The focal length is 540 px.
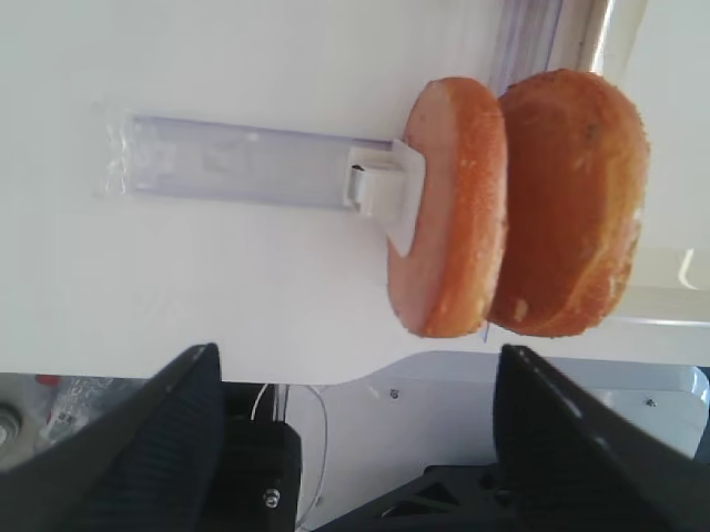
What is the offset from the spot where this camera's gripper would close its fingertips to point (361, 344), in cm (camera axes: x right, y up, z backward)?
(0.1, -2.4, -15.4)

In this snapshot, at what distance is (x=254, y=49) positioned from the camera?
22.5cm

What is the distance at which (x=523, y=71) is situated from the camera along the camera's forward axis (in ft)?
0.79

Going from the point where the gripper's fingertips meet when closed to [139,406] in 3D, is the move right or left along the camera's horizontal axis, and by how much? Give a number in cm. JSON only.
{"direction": "left", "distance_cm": 3.6}

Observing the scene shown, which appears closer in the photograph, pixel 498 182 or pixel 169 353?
pixel 498 182

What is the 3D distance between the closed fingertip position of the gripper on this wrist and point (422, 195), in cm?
8.3

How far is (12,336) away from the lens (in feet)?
0.83

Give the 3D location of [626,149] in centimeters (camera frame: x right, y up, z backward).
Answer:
(8.0, 2.8, -16.2)

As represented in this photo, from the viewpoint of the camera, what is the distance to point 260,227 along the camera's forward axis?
24.9cm

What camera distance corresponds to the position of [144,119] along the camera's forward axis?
22.8cm

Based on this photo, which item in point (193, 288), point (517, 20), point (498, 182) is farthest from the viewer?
point (193, 288)

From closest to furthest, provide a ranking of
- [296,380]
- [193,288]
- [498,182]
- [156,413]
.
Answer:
[156,413], [498,182], [193,288], [296,380]

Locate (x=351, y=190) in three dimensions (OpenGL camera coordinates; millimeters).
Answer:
(-2, 21, -221)

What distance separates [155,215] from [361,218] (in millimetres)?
92

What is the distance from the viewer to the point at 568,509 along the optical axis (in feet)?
0.28

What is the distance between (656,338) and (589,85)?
183 millimetres

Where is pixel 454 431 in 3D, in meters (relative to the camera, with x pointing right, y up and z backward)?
(0.101, -0.196, -0.564)

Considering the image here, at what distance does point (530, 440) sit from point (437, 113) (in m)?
0.11

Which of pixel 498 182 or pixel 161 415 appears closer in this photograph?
pixel 161 415

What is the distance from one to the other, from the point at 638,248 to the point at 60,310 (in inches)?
11.12

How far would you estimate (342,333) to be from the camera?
0.27 metres

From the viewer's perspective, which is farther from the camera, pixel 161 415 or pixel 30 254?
pixel 30 254

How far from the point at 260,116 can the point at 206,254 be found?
2.66 inches

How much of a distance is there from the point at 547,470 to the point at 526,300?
10.4 centimetres

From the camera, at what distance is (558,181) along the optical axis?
0.18 meters

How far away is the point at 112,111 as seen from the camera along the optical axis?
22.6cm

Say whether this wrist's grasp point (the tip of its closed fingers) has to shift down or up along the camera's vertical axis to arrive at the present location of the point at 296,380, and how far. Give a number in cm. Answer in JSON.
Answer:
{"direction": "down", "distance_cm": 4.3}
